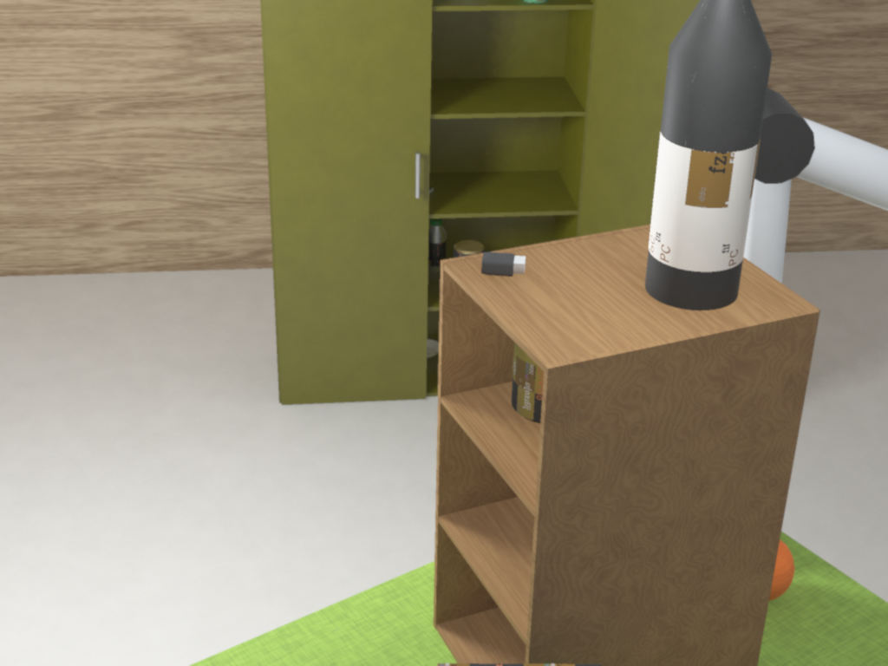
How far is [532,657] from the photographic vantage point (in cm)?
128.1

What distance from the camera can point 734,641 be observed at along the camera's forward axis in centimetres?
139.8

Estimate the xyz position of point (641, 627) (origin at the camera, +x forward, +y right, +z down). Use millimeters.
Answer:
(1326, 197, 295)

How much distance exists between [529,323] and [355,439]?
1.948 meters

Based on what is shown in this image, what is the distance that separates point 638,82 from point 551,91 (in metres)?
0.303

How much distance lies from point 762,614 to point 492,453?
1.176 ft

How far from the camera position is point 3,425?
10.263 feet

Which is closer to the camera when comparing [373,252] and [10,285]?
[373,252]

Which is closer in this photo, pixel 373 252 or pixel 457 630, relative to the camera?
pixel 457 630

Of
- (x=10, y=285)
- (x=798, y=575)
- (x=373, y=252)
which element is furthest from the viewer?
(x=10, y=285)

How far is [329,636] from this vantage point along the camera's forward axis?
1.512 meters

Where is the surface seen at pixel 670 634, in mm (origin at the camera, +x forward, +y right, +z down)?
(1350, 231, 307)

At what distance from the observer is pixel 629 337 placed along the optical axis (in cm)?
117.6

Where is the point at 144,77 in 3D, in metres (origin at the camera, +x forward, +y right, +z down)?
(3.582, -0.810, -0.690)

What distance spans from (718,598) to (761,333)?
30.9 centimetres

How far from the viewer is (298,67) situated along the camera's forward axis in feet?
9.279

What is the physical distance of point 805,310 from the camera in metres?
1.229

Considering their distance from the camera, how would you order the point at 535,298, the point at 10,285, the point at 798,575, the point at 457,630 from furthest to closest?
the point at 10,285, the point at 798,575, the point at 457,630, the point at 535,298

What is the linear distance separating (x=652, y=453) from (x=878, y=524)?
182.0 cm

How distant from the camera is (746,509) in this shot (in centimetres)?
131.0

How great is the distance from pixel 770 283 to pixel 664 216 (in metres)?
0.150

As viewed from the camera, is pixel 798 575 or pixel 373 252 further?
pixel 373 252

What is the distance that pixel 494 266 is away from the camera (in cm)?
127.2
